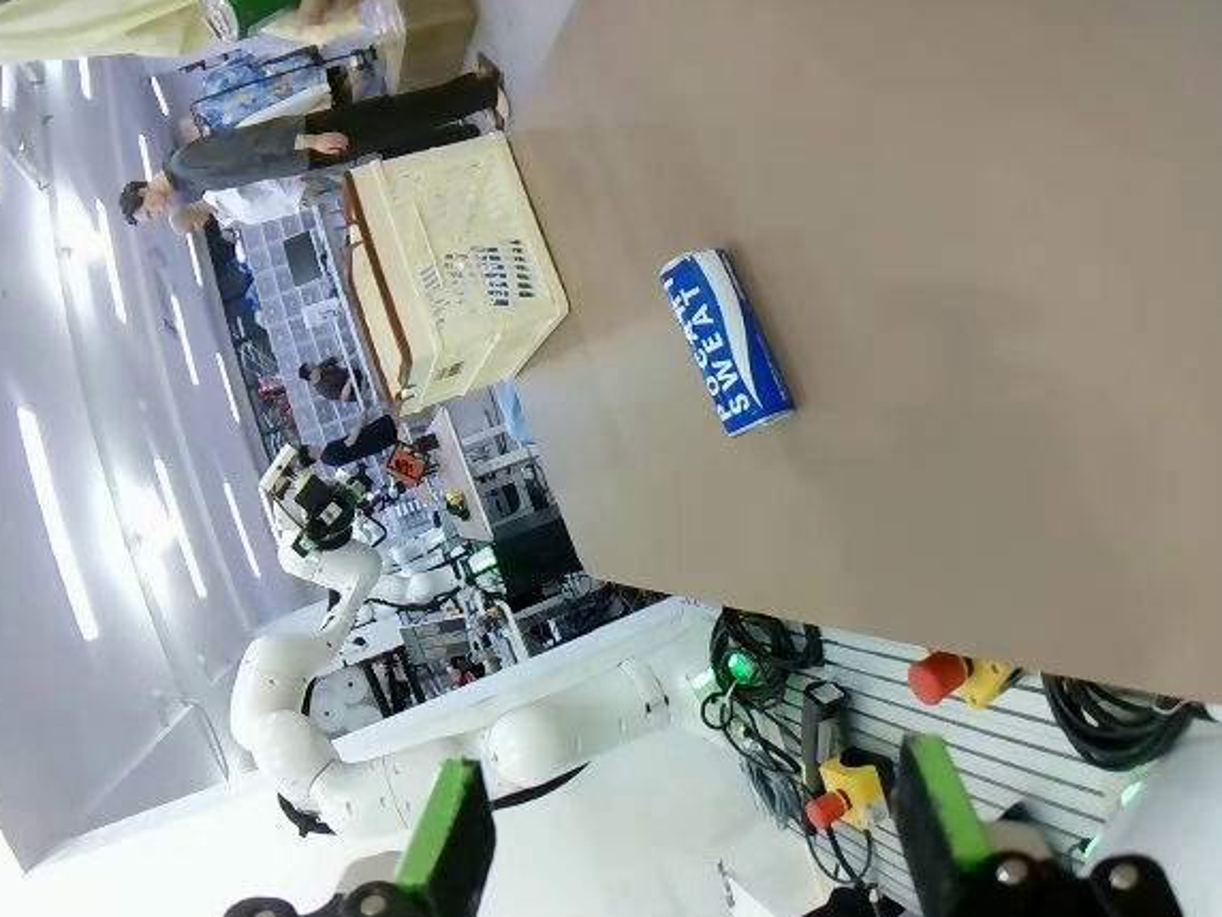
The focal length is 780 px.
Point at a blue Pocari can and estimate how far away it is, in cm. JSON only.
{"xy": [746, 387], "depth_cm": 50.9}
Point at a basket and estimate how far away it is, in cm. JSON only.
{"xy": [456, 291], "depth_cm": 79.4}
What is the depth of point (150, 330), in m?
3.583
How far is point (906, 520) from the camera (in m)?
0.462
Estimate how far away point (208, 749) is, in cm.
284.6
